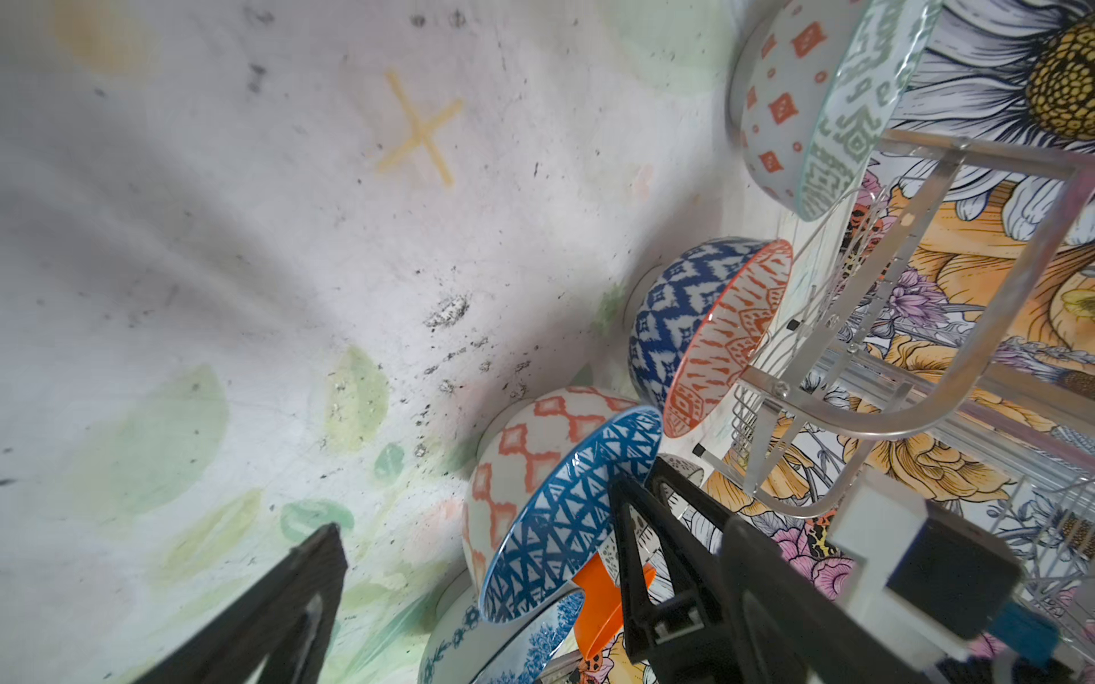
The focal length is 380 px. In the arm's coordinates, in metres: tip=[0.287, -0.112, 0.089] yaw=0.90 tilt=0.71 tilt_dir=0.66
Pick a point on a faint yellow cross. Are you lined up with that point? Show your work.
Faint yellow cross: at (420, 129)
Spot straight below the gripper: (391, 372)
Offset right in the picture ≈ 0.024 m
Offset up in the picture ≈ 0.075 m
Picture right, in the arm's axes = (cos(yaw), sin(yaw)) = (cos(0.90), sin(0.90)) = (0.622, 0.783)
Picture up, in the arm's axes = (-sin(yaw), cos(yaw)) = (-0.783, 0.622)
Move = offset right × picture right + offset up × picture up = 0.024 × (0.622, 0.783) + 0.075 × (-0.783, 0.622) = (-0.044, 0.065) m
New position = tip + move = (0.287, -0.112) + (-0.044, 0.065) = (0.243, -0.047) m
Length of the move = √((-0.044)² + 0.065²) = 0.078 m
Lined up (within 0.02 m)? 0.078 ≥ 0.02, so no
